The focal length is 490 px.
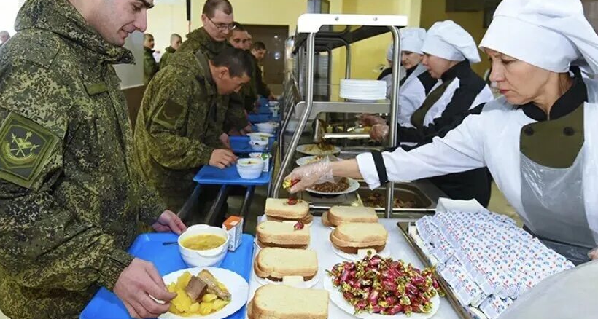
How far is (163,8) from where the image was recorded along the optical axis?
15717 mm

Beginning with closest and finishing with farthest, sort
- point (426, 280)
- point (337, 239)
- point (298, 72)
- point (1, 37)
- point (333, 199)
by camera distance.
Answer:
point (426, 280)
point (337, 239)
point (333, 199)
point (298, 72)
point (1, 37)

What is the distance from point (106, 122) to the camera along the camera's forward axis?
1.24 metres

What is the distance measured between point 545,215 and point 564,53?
1.41 feet

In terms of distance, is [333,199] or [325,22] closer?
[325,22]

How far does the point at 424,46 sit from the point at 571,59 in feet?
6.14

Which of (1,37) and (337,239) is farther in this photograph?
(1,37)

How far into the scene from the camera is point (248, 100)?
5.25 m

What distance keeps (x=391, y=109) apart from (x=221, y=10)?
1751 millimetres

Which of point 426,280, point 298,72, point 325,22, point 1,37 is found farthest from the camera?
point 1,37

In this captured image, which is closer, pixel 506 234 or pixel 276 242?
pixel 506 234

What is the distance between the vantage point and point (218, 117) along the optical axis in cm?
286

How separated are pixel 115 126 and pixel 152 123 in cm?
108

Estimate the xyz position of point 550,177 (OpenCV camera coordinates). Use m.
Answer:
(0.65, 0.05, 1.23)

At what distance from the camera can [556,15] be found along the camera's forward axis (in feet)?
3.77

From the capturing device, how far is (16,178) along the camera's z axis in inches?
39.5

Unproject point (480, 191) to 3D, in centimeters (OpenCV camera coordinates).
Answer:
(96, 17, 253)

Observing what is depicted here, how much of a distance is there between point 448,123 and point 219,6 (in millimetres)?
1564

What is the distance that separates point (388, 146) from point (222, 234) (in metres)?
0.68

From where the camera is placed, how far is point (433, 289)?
1022 mm

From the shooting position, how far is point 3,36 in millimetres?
8763

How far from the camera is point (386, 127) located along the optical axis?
2484 millimetres

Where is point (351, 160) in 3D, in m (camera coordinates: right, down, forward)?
(0.17, 0.00, 1.57)
